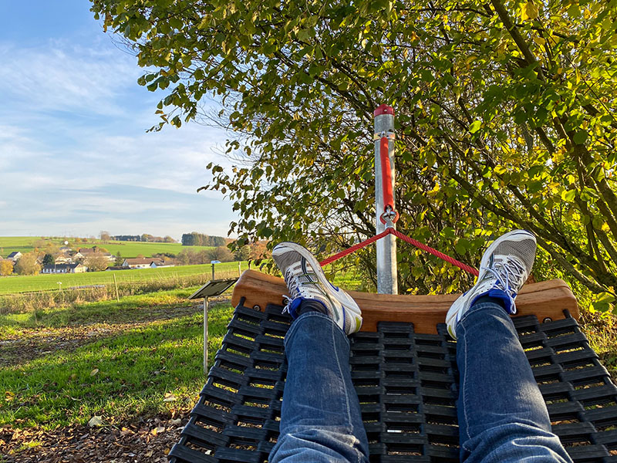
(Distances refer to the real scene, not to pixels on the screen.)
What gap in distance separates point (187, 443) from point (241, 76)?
88.9 inches

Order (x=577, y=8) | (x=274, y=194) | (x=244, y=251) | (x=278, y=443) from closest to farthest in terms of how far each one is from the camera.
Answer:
(x=278, y=443), (x=577, y=8), (x=274, y=194), (x=244, y=251)

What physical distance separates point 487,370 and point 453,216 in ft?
8.03

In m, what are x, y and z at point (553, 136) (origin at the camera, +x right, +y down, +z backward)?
(2.09, -0.81, -3.62)

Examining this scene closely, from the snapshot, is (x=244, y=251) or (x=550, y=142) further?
(x=244, y=251)

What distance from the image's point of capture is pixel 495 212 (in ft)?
10.5

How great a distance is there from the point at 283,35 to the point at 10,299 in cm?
1414

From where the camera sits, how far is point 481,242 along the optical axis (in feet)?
8.78

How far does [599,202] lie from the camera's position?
299cm

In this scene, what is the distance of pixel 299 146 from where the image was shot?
329cm

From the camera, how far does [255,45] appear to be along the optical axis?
120 inches

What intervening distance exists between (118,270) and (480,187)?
36332 mm

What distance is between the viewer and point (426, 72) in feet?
7.91

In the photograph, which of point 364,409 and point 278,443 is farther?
point 364,409

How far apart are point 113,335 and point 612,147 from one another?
8264mm

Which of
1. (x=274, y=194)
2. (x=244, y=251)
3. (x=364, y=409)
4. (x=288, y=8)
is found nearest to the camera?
(x=364, y=409)

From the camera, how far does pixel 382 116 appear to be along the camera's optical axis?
231 centimetres

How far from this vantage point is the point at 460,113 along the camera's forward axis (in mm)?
3639

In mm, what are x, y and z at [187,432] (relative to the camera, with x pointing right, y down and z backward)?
(-415, 690, -1456)

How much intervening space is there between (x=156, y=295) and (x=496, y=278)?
45.7 feet

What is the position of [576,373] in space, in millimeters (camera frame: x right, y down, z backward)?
(1014, 535, -1604)

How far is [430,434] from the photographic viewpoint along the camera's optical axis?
148 cm

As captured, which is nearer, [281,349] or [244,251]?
[281,349]
